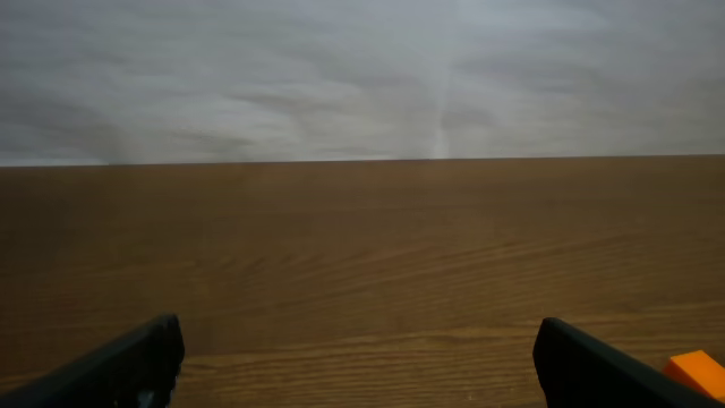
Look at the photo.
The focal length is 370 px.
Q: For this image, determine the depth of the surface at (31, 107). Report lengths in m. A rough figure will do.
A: The camera is 0.53 metres from the surface at (31, 107).
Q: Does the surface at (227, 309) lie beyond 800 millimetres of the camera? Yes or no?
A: no
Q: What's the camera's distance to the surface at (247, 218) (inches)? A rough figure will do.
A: 19 inches or so.
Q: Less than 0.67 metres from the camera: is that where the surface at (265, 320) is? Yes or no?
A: yes
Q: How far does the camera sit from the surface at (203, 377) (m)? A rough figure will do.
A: Depth: 0.28 metres.
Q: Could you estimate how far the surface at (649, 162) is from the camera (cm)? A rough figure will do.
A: Depth: 73 centimetres.
